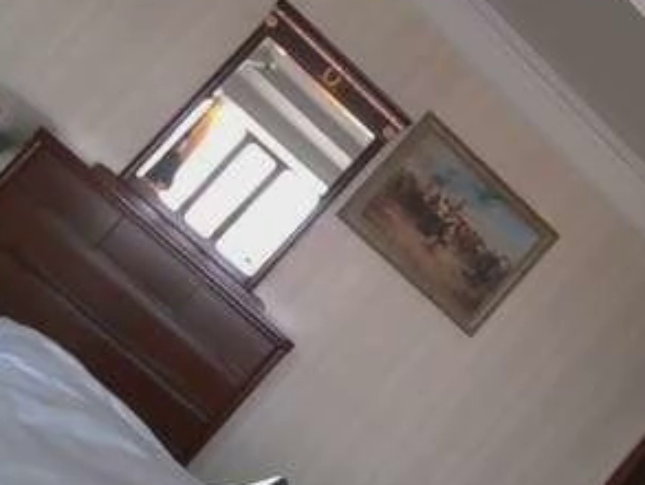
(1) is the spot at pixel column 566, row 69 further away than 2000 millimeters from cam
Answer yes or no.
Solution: Yes.
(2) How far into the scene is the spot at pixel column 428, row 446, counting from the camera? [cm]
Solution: Roughly 375.0 centimeters from the viewpoint.
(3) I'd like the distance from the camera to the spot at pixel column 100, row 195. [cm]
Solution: The spot at pixel column 100, row 195 sits about 319.2 centimeters away.
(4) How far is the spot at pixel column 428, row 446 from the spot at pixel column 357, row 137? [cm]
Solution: They're about 136.8 centimeters apart.
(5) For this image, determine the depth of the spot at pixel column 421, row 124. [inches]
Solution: Roughly 147.6 inches.
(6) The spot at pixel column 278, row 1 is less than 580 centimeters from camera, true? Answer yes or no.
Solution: Yes.
